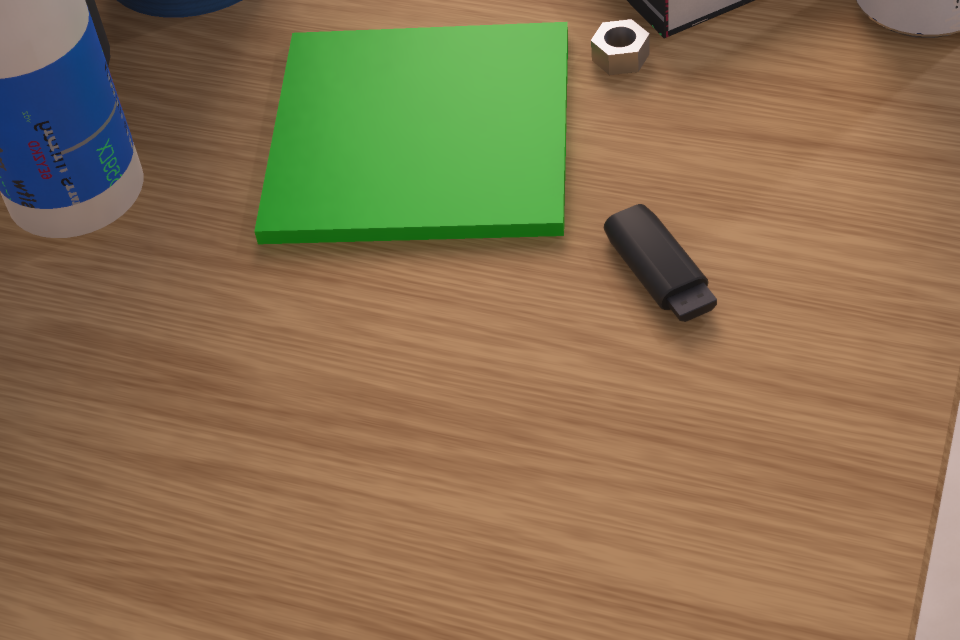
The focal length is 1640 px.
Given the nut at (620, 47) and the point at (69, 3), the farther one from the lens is the nut at (620, 47).
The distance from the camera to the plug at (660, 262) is 54.1 cm.
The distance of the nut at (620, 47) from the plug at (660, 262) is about 11.1 cm.
